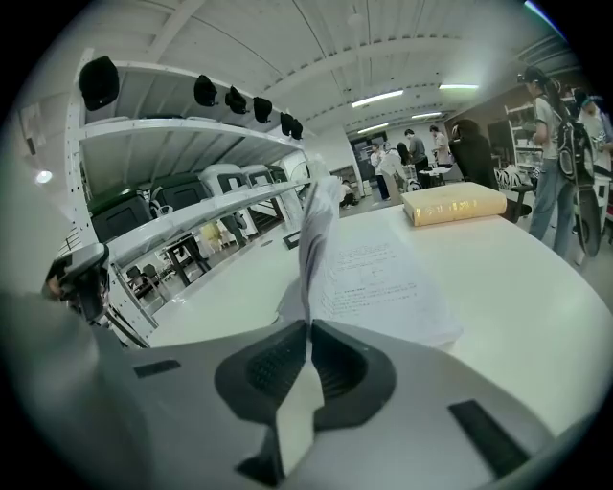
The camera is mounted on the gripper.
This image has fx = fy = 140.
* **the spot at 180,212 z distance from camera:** 408 millimeters
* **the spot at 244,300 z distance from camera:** 260 millimeters
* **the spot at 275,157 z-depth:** 1528 millimeters
